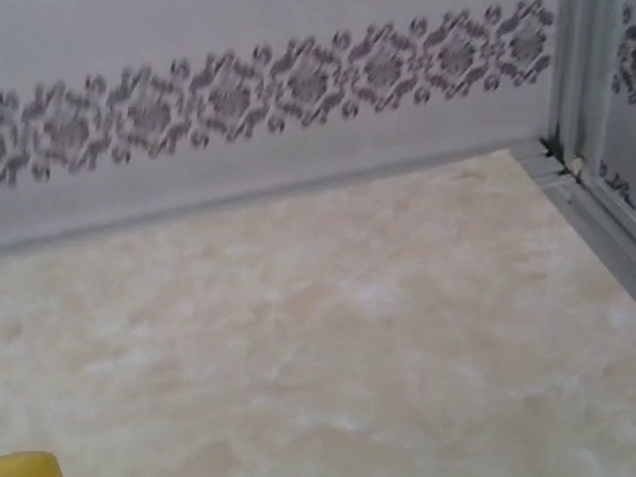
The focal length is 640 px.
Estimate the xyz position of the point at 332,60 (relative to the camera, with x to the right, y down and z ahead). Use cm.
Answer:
(1.2, -13.9, 49.8)

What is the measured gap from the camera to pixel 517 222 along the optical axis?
1.468 feet

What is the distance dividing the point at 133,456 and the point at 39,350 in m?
0.115

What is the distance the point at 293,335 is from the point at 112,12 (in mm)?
257

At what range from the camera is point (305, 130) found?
526 mm

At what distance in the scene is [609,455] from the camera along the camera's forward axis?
0.971ft

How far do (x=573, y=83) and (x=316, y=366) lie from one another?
33.6 centimetres

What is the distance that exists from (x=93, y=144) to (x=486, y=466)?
0.370 m

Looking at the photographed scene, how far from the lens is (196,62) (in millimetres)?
480

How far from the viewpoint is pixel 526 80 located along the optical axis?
53.6 centimetres

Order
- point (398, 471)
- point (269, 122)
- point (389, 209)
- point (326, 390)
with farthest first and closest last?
1. point (269, 122)
2. point (389, 209)
3. point (326, 390)
4. point (398, 471)

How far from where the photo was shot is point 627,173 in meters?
0.505

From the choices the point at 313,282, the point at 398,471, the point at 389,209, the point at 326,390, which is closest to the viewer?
the point at 398,471

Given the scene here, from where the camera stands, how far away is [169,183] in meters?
0.531

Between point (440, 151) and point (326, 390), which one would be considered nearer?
point (326, 390)

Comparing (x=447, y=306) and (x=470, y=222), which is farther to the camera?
(x=470, y=222)

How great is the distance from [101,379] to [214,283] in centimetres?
9.5

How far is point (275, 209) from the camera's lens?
499 mm

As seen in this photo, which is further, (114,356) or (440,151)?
(440,151)

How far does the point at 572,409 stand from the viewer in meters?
0.319

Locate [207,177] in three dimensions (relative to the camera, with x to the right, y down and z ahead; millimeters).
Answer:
(-89, -50, 533)

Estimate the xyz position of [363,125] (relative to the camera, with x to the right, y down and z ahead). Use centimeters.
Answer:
(3.8, -9.5, 53.3)

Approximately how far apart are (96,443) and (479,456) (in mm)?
200
